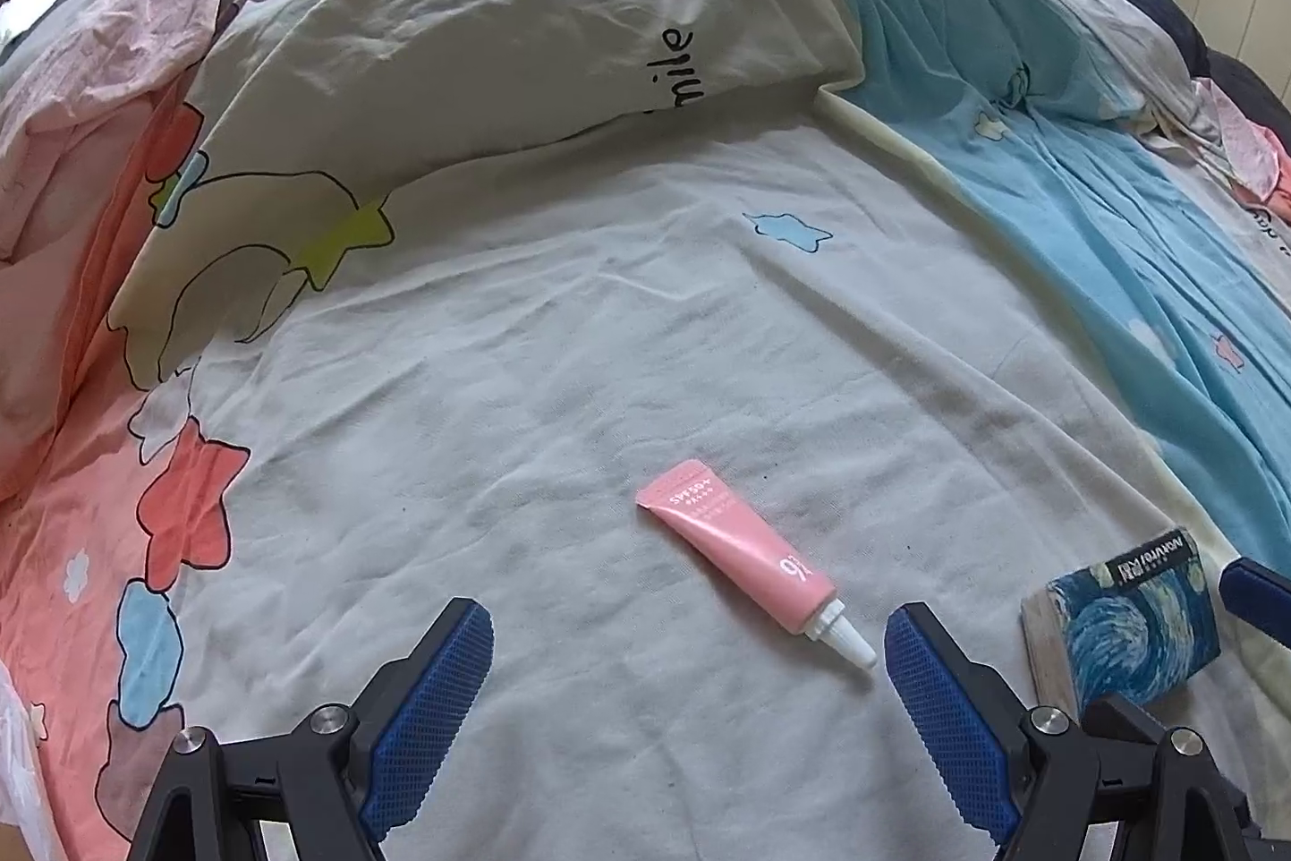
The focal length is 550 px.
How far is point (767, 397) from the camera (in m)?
0.166
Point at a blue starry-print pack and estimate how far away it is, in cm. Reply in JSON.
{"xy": [1124, 635], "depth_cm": 10.5}
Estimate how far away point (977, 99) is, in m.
0.248
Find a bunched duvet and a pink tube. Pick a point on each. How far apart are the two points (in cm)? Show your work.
Bunched duvet: at (439, 23), depth ≈ 16.8 cm
Pink tube: at (750, 555), depth ≈ 13.5 cm
Gap in the image plane ≈ 25.0 cm
Depth gap = 16.8 − 13.5 = 3.3 cm
Straight-line distance = √(gap in the image plane² + depth gap²) = √(25.0² + 3.3²) = 25.2 cm
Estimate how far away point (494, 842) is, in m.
0.108
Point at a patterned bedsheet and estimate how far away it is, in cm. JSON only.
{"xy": [530, 380], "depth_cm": 17.4}
